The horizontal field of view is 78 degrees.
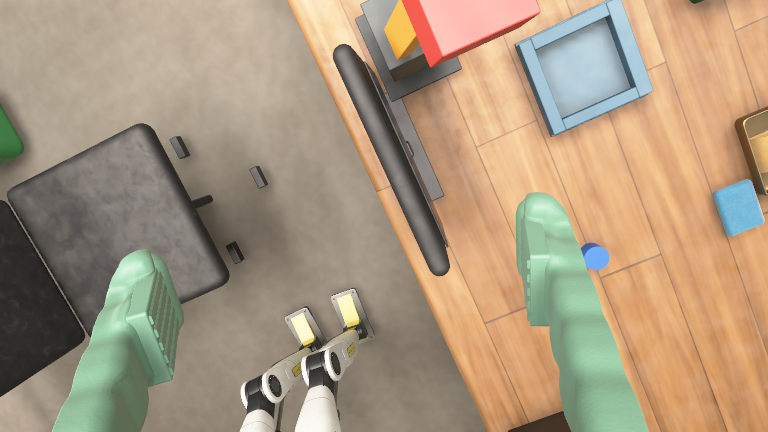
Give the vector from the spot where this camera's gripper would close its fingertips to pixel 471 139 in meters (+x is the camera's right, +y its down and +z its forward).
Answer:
(0.177, -0.159, 0.708)

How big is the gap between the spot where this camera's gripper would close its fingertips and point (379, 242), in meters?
1.639

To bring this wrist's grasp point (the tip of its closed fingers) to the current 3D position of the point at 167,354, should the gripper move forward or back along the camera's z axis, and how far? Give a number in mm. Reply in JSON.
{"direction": "back", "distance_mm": 33}

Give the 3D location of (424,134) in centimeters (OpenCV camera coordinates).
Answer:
(7.6, -15.3, 88.8)

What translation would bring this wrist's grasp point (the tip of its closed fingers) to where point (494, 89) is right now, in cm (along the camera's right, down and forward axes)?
(21.6, -24.7, 68.9)

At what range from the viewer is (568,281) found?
0.124 m

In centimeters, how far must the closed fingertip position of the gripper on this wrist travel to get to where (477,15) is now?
29.5

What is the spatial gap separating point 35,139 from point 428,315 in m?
1.664

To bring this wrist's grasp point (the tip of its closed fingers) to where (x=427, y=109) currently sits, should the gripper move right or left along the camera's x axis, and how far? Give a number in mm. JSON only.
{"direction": "right", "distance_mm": 95}

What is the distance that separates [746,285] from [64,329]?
1624mm

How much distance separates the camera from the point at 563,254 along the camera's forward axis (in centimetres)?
13.6

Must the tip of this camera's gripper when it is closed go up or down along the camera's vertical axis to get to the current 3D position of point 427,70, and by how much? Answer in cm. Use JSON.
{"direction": "up", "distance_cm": 27.8}

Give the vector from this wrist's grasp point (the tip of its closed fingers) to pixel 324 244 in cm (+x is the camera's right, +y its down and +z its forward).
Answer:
(-21.6, 9.4, 165.2)

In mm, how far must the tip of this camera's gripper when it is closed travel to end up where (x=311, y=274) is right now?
1714

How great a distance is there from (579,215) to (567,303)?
84.7 cm

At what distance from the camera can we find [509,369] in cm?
96.8

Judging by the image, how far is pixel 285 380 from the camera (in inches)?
57.33

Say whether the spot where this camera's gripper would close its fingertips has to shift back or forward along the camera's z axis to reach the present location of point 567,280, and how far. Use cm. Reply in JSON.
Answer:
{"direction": "back", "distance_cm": 5.1}

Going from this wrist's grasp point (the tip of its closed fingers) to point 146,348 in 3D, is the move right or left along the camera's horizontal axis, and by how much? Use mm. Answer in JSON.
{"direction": "left", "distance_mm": 55}

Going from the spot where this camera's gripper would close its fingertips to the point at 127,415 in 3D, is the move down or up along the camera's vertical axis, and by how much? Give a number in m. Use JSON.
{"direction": "down", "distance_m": 0.033}
